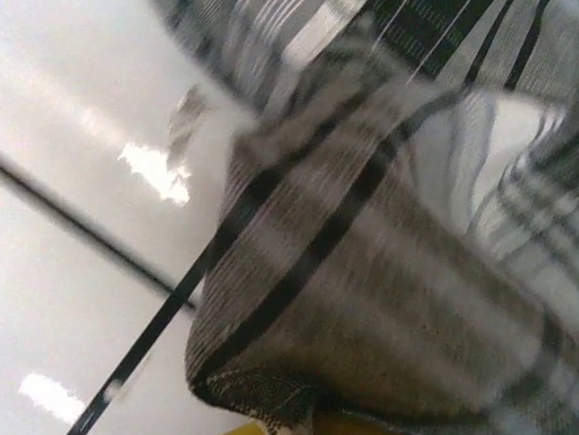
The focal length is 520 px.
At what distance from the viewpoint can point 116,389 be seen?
12.6 cm

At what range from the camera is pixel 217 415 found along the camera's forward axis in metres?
0.128

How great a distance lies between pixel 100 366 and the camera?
0.412 feet

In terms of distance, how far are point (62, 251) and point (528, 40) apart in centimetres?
12.4

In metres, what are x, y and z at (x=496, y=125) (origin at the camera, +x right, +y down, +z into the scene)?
(0.049, -0.021, 0.122)

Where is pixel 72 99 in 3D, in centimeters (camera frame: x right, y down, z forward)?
(-5.1, -2.8, 12.3)

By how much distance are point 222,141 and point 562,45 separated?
8.7 centimetres

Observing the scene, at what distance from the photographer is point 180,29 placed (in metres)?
0.124

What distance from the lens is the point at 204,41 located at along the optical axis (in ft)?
0.406

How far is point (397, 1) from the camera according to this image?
0.124 metres

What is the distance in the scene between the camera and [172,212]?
126 millimetres

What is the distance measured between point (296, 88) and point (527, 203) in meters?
0.062

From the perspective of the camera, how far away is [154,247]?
126mm

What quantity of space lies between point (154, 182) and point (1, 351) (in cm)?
5.5

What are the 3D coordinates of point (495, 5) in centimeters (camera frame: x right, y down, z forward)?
(5.0, -5.1, 12.7)

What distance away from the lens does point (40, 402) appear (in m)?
0.125

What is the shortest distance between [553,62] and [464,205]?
44 millimetres
